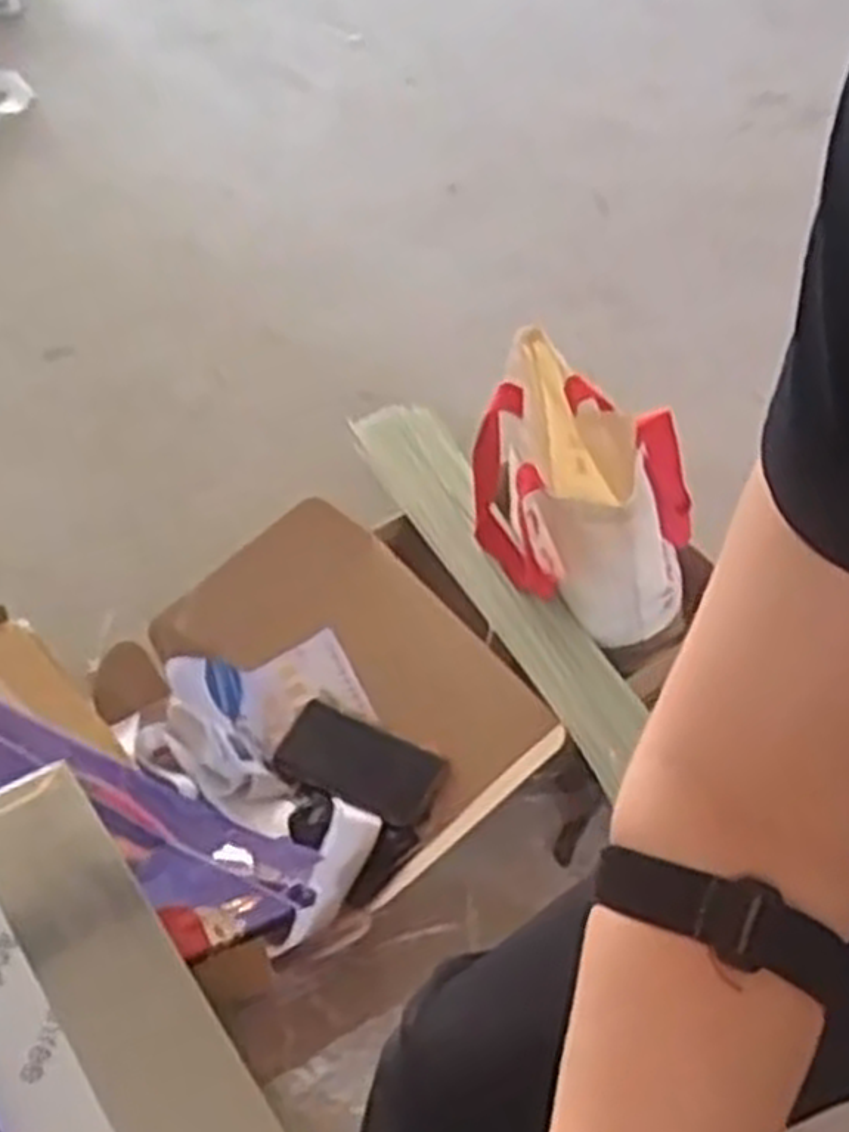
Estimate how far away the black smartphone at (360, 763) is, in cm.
112.0
